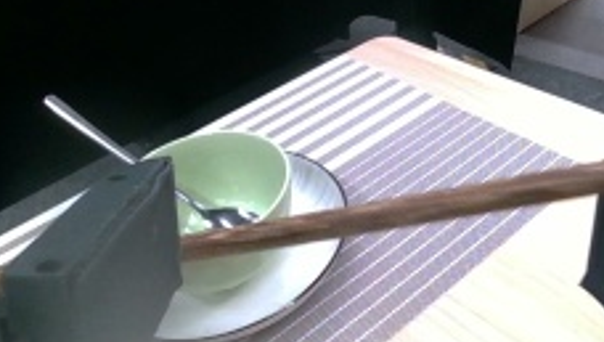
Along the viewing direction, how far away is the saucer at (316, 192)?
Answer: Approximately 16.9 inches.
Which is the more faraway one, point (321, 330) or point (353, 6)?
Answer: Point (353, 6).
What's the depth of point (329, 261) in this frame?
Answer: Approximately 15.0 inches.
